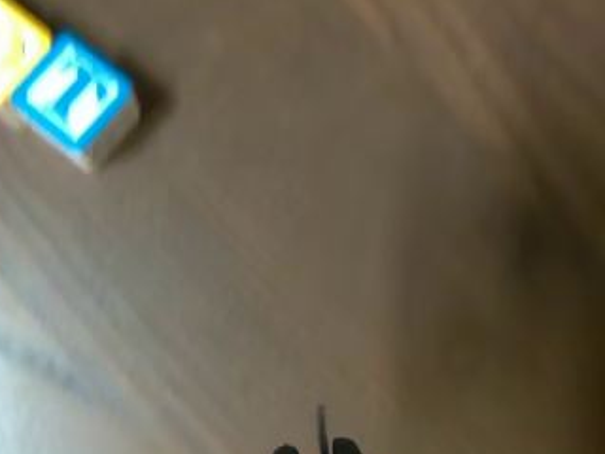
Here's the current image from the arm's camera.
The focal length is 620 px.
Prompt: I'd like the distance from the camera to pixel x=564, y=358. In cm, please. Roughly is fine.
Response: 25 centimetres

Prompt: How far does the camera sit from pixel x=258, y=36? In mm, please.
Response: 251 millimetres

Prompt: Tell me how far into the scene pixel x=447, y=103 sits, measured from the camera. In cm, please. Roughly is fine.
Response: 26 centimetres

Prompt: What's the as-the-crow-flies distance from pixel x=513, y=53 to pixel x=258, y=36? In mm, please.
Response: 109 millimetres

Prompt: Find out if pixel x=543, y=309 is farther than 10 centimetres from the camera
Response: Yes

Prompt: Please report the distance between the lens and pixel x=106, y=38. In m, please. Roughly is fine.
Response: 0.24 metres

